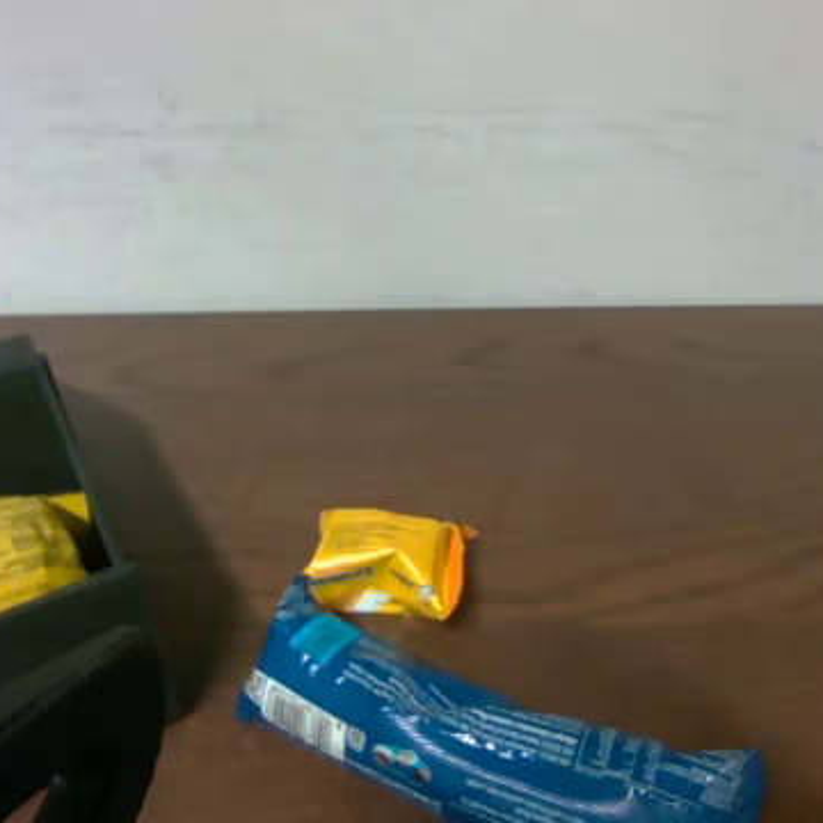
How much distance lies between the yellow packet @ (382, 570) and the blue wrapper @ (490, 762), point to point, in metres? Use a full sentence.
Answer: Going straight from the yellow packet @ (382, 570) to the blue wrapper @ (490, 762) covers 0.106 metres.
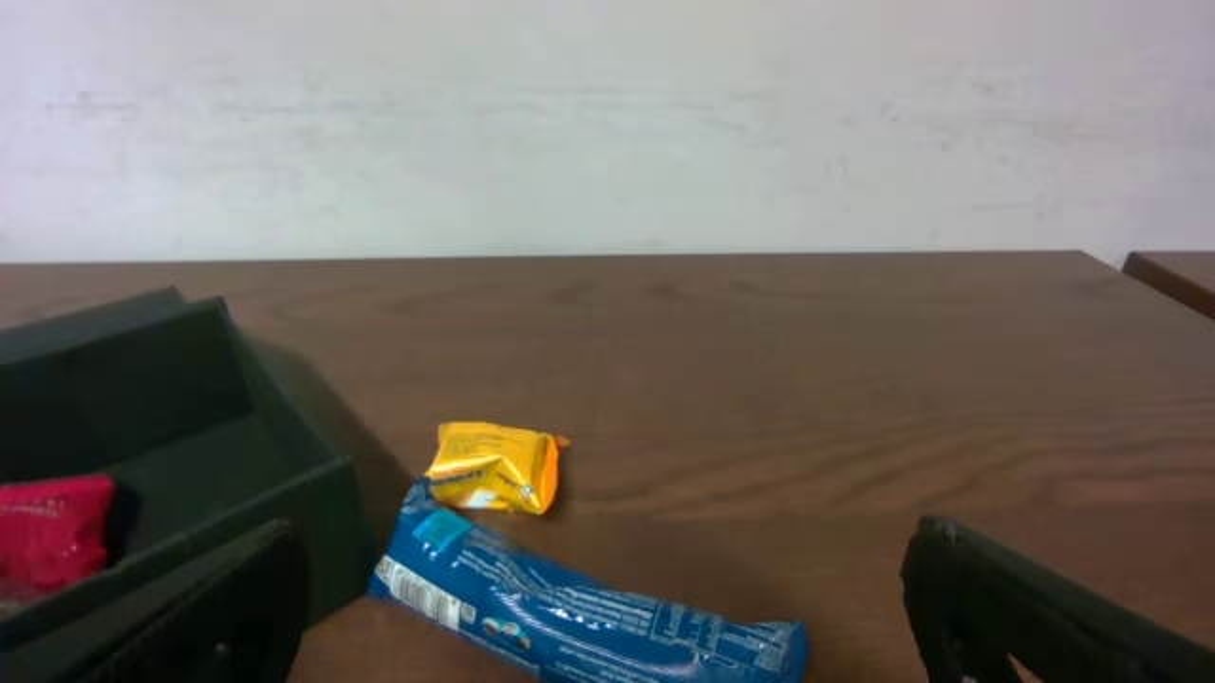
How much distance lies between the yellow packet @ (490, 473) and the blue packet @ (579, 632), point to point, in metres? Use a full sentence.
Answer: Going straight from the yellow packet @ (490, 473) to the blue packet @ (579, 632) covers 0.106 metres.
